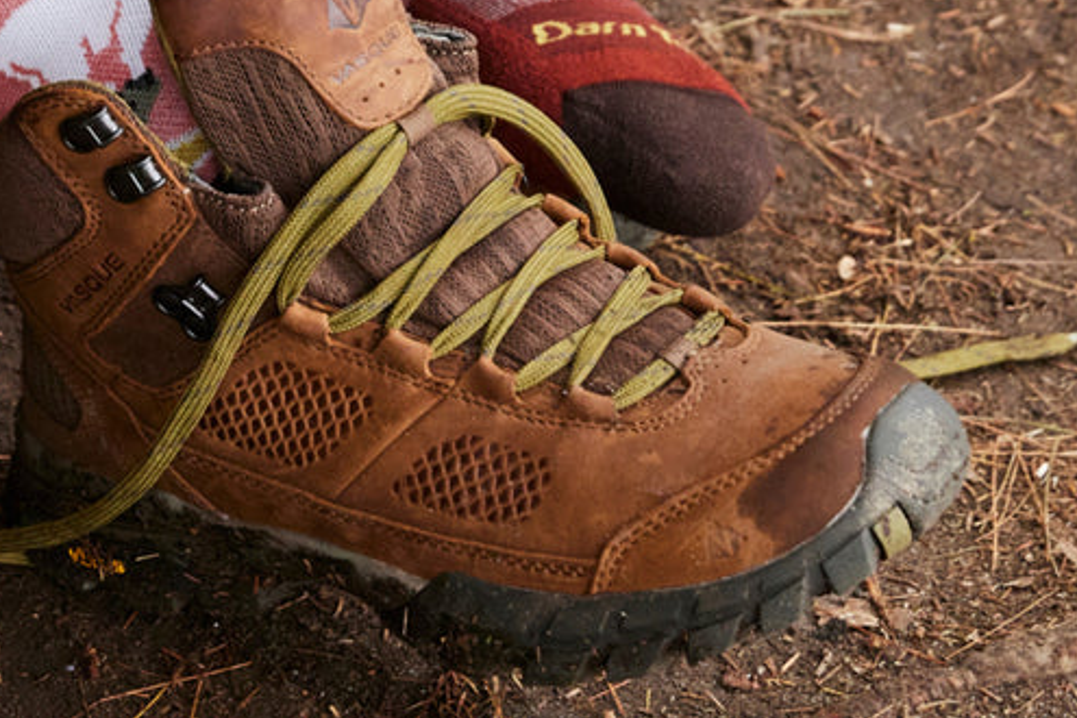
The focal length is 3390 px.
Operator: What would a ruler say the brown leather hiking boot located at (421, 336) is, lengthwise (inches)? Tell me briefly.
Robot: Along its longest axis, the brown leather hiking boot located at (421, 336) measures 10.3 inches.
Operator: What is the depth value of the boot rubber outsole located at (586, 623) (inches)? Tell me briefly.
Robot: The z-distance from the camera to the boot rubber outsole located at (586, 623) is 36.1 inches.
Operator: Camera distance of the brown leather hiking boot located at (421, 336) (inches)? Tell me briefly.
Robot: From the lens, the brown leather hiking boot located at (421, 336) is about 36.3 inches away.
